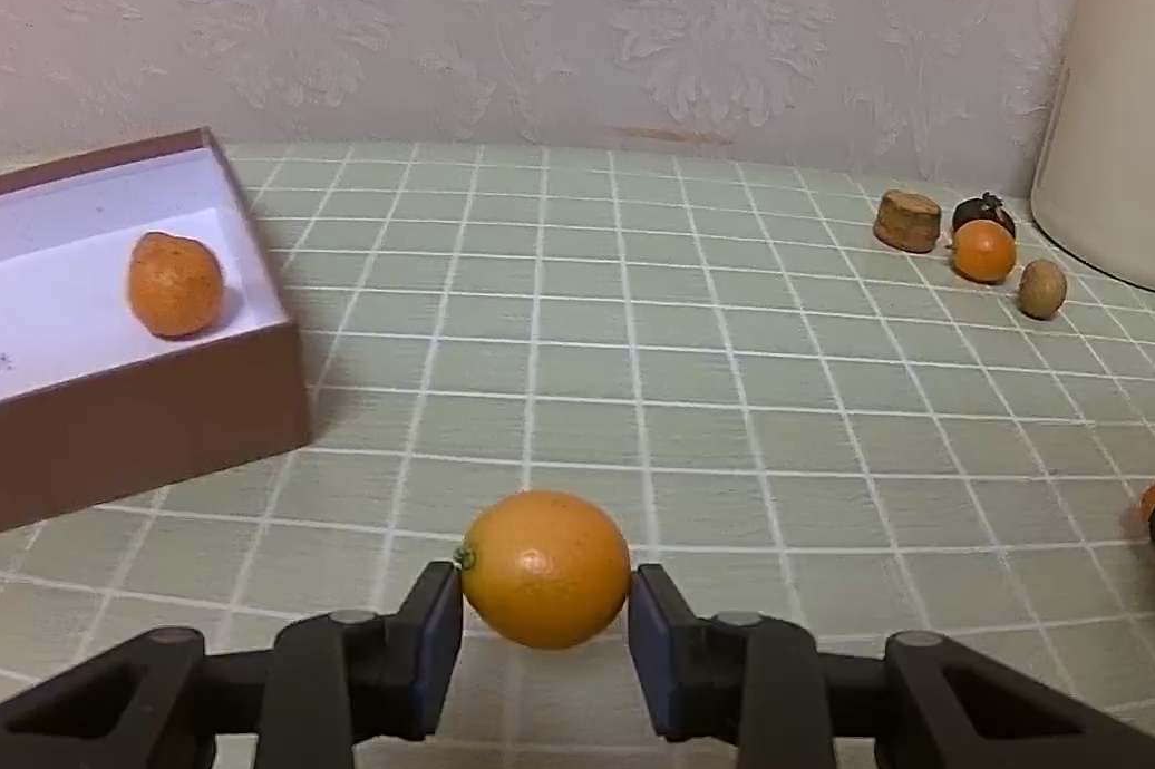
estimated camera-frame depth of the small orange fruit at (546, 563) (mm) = 145
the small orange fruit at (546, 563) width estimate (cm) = 3.0
